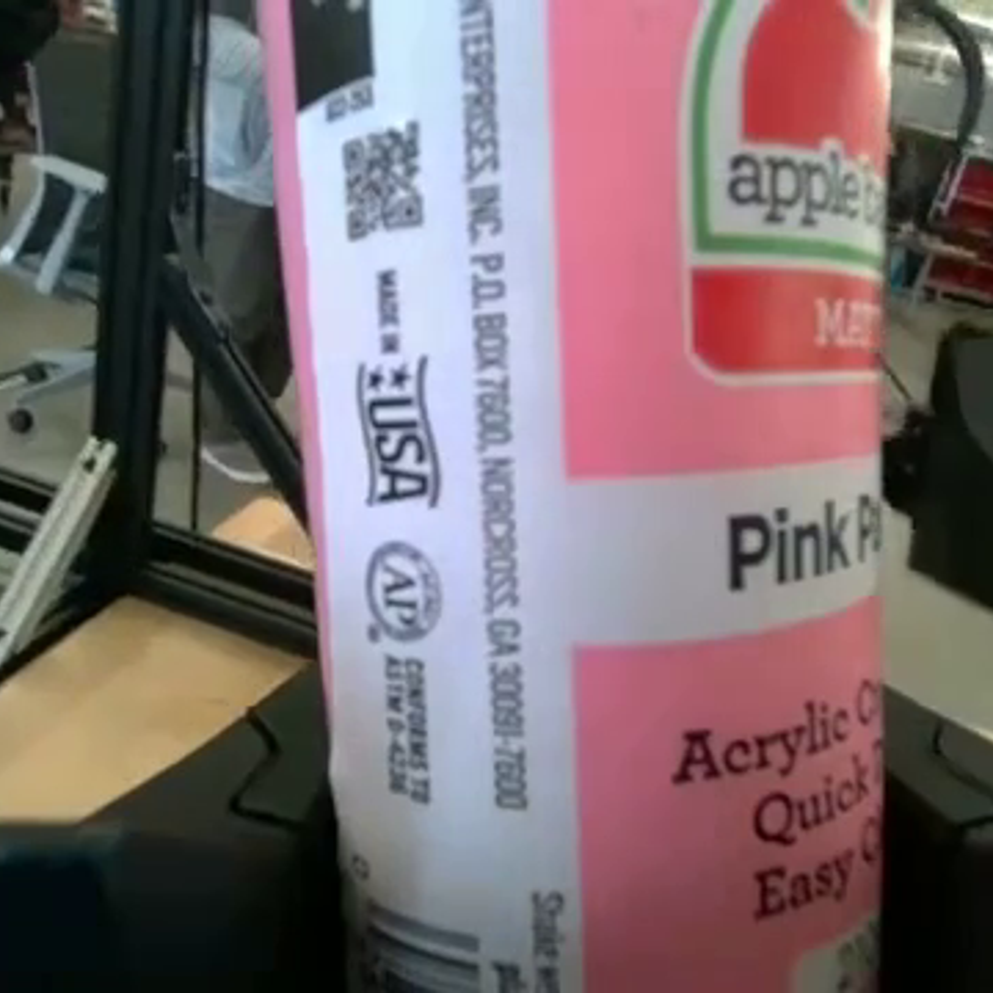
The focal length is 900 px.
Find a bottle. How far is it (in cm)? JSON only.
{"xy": [583, 175], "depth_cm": 5.1}
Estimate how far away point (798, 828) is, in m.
0.06
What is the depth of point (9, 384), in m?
2.85
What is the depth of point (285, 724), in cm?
7.3
